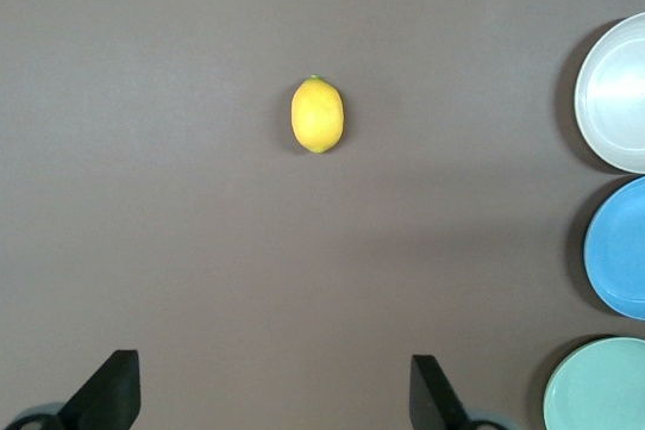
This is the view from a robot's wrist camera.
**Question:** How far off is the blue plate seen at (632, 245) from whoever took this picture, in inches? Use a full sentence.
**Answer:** The blue plate seen at (632, 245) appears at a camera distance of 23.9 inches.

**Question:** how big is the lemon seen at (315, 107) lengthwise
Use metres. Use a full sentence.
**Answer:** At its longest, the lemon seen at (315, 107) measures roughly 0.091 metres.

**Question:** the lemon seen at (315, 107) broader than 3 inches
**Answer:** Nope

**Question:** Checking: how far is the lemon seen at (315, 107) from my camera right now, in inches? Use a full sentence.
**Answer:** The distance from the camera to the lemon seen at (315, 107) is 21.1 inches.

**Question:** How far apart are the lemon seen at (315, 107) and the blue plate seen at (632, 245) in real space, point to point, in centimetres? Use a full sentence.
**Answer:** The direct distance between the lemon seen at (315, 107) and the blue plate seen at (632, 245) works out to 46.1 centimetres.

